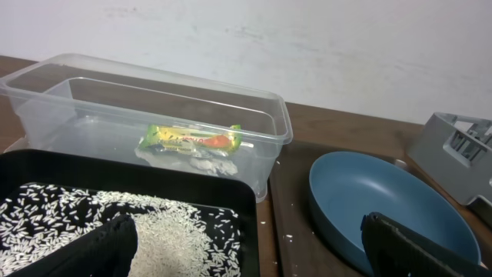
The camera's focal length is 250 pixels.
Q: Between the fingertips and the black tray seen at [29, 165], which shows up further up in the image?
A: The black tray seen at [29, 165]
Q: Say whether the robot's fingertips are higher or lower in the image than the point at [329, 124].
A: Lower
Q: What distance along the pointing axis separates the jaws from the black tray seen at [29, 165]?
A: 0.158 m
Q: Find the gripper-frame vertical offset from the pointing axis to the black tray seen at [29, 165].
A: Down by 0.073 m
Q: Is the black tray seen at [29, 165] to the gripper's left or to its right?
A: Left
